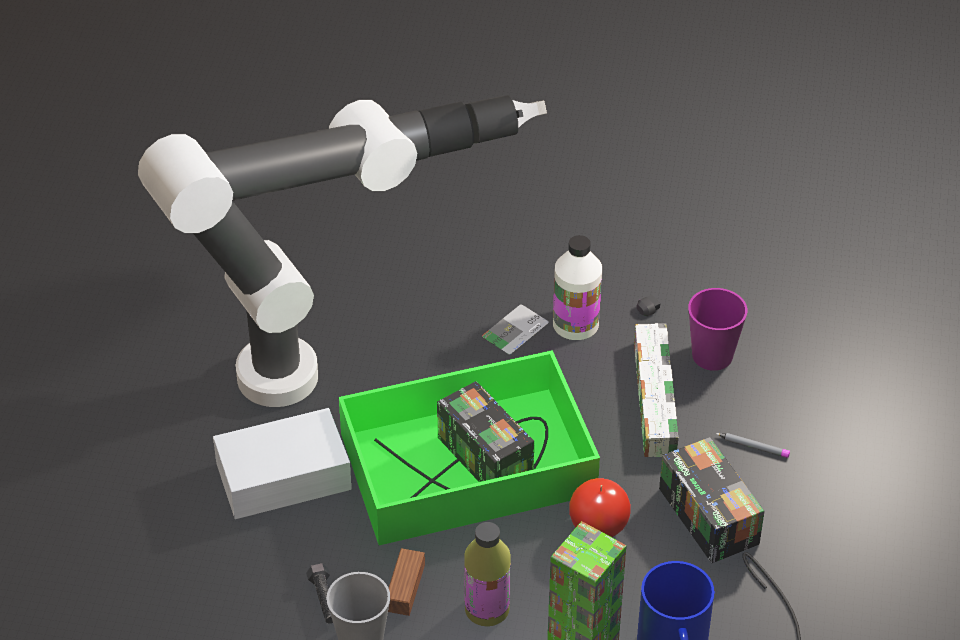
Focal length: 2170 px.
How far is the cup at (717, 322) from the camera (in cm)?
302.7
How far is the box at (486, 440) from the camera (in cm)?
294.2
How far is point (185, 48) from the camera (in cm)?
353.4
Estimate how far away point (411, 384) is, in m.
2.92
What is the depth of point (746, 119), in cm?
341.2
